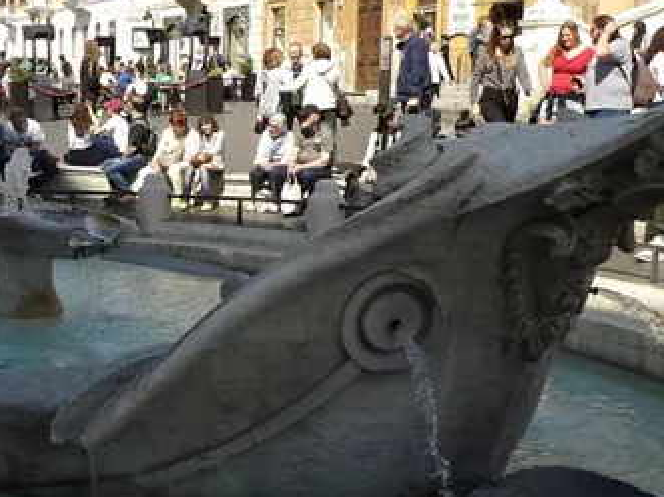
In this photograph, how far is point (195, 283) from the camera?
978 cm

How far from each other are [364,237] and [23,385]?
1.74 m

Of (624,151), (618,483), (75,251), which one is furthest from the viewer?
(75,251)

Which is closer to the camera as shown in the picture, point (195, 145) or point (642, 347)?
point (642, 347)

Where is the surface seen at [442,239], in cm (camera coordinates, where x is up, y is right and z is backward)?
(3, 37, -421)

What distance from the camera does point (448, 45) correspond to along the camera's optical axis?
27.0 metres

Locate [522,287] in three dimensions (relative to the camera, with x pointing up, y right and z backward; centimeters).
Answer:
(-14, 64, -428)

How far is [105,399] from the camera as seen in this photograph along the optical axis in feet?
15.6

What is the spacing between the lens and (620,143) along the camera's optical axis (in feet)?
12.3

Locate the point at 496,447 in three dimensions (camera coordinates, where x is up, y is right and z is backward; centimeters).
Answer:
(-76, 62, -474)

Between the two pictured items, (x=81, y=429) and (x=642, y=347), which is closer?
(x=81, y=429)

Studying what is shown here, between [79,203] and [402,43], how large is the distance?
5.45 metres

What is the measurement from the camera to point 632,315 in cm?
817

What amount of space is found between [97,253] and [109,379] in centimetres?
293

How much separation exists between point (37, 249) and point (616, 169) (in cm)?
473

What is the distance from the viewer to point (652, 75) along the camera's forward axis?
12.2 metres

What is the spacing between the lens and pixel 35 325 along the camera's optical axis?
799 cm

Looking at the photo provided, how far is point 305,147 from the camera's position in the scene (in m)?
13.2

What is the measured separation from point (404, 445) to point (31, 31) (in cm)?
5315

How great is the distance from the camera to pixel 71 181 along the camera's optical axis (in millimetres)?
13243

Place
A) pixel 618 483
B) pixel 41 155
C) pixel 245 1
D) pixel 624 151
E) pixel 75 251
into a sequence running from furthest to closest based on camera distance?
pixel 245 1
pixel 41 155
pixel 75 251
pixel 618 483
pixel 624 151

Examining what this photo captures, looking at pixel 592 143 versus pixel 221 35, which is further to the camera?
pixel 221 35

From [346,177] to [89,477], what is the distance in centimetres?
968
